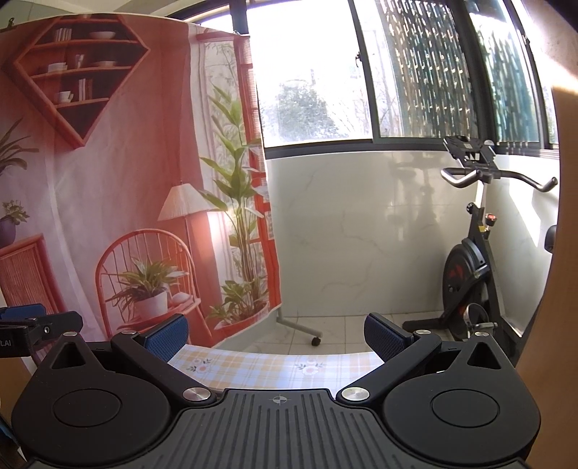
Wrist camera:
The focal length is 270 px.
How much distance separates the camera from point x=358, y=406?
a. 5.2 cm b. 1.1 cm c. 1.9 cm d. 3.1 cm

a

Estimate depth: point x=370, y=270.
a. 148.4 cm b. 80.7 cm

a

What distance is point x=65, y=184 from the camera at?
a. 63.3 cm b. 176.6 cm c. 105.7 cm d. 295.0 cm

a

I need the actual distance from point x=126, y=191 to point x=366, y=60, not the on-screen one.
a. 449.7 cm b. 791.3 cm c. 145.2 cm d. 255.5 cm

c

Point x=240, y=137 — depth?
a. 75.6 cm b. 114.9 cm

b

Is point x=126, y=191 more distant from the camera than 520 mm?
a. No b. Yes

b

